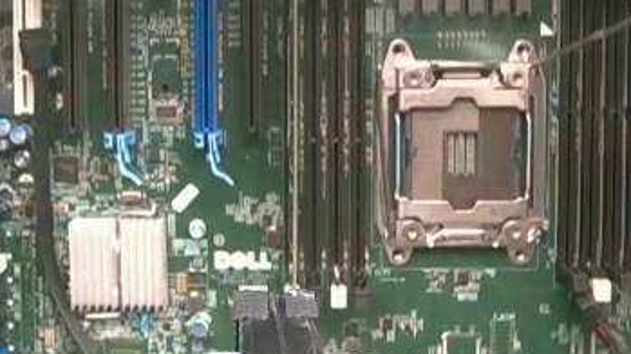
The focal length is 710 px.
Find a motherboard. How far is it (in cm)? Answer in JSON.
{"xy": [358, 73], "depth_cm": 32.9}
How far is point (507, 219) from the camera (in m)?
0.327
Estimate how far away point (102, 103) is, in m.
0.336
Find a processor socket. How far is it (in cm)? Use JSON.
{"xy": [461, 127], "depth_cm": 32.6}
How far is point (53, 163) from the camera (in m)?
0.339
